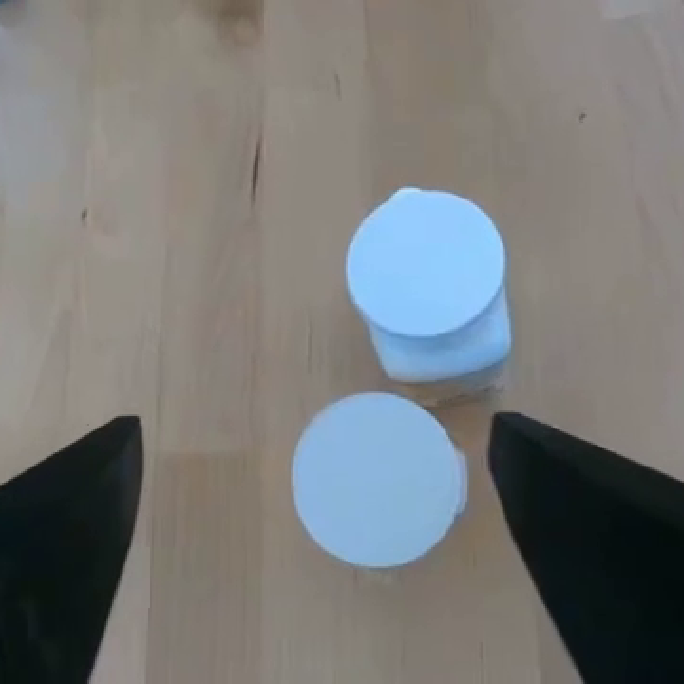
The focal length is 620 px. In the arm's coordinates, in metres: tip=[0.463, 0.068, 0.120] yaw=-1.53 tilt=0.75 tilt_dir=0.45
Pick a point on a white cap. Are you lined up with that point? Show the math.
White cap: at (379, 462)
Spot straight below the gripper: (388, 475)
Offset right in the image ≈ -0.003 m
Offset up in the image ≈ 0.003 m
Image right, in the arm's axes = (cos(yaw), sin(yaw)) = (cos(-1.53), sin(-1.53)) = (0.041, -0.999)
Image up, in the arm's axes = (-sin(yaw), cos(yaw)) = (0.999, 0.041)
Move = offset right · image right + offset up · image up = -0.003 · (0.041, -0.999) + 0.003 · (0.999, 0.041) = (0.003, 0.003) m
Target = tip + move = (0.463, 0.068) + (0.003, 0.003) = (0.466, 0.071) m
Distance to move = √(0.003² + 0.003²) = 0.004 m
Lined up (within 0.02 m)? 0.004 < 0.02, so yes
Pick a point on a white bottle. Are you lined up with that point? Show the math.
White bottle: at (426, 249)
Spot straight below the gripper: (388, 475)
Offset right in the image ≈ 0.016 m
Offset up in the image ≈ 0.051 m
Image right, in the arm's axes = (cos(yaw), sin(yaw)) = (cos(-1.53), sin(-1.53)) = (0.041, -0.999)
Image up, in the arm's axes = (-sin(yaw), cos(yaw)) = (0.999, 0.041)
Move = offset right · image right + offset up · image up = 0.016 · (0.041, -0.999) + 0.051 · (0.999, 0.041) = (0.052, -0.014) m
Target = tip + move = (0.463, 0.068) + (0.052, -0.014) = (0.515, 0.054) m
Distance to move = √(0.052² + (-0.014)²) = 0.054 m
Lined up (within 0.02 m)? 0.054 ≥ 0.02, so no
